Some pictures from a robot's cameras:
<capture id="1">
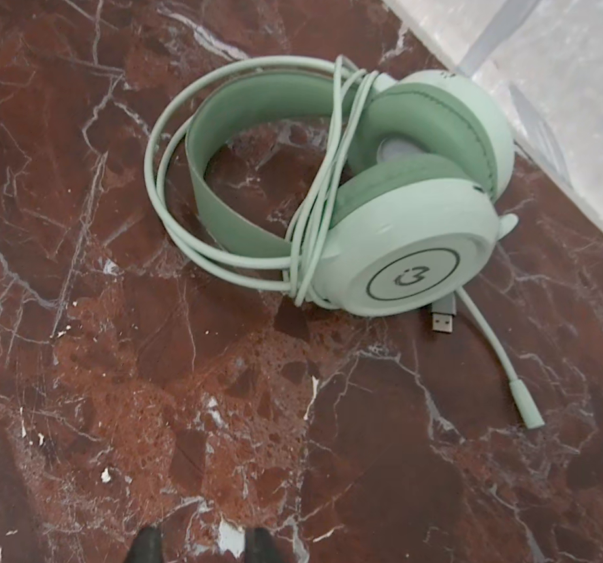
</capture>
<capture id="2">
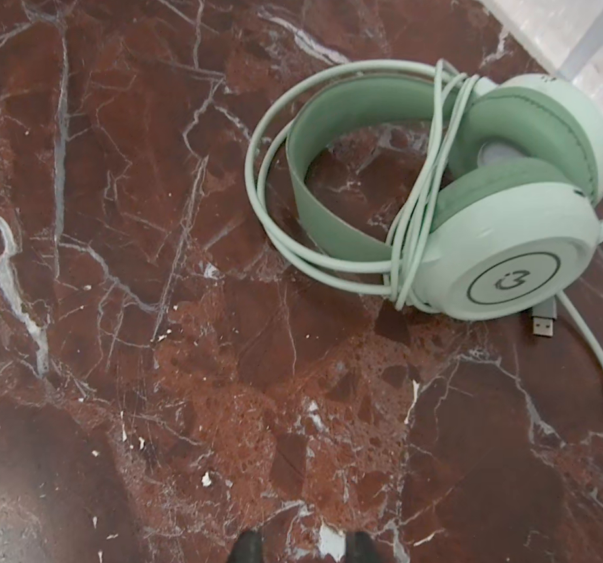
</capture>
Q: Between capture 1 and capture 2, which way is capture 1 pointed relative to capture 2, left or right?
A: right
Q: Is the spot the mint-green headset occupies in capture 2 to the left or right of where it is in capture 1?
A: right
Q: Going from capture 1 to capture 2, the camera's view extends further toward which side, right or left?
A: left
